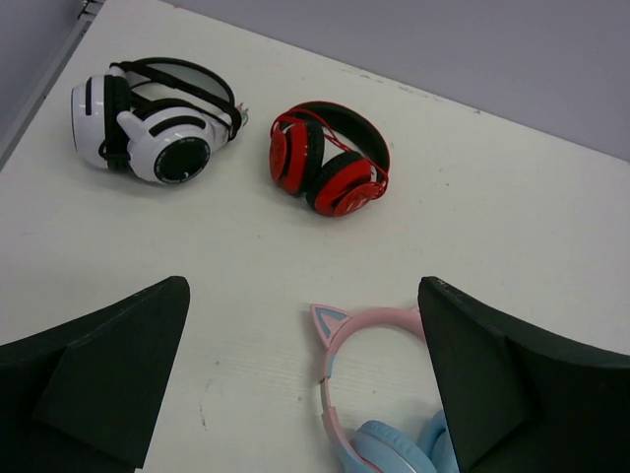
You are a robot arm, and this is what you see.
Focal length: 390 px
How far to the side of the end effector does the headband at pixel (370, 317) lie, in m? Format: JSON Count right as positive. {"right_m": 0.067}
